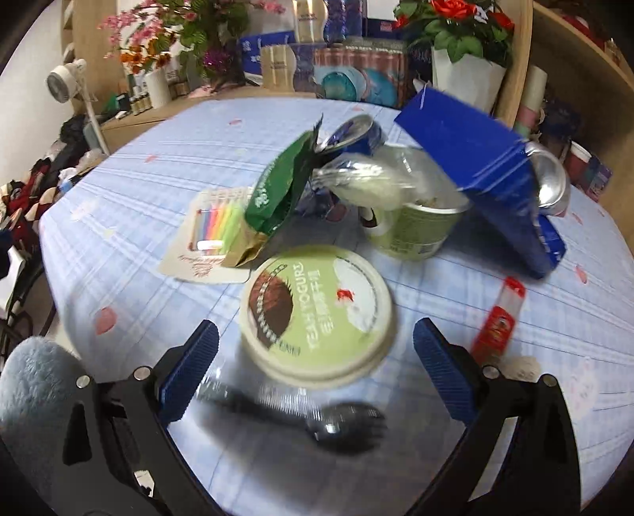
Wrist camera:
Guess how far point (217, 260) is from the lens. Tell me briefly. The depth is 16.8cm.
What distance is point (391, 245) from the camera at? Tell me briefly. About 15.7cm from the camera.
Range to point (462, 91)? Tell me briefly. I'd say 34.3cm.
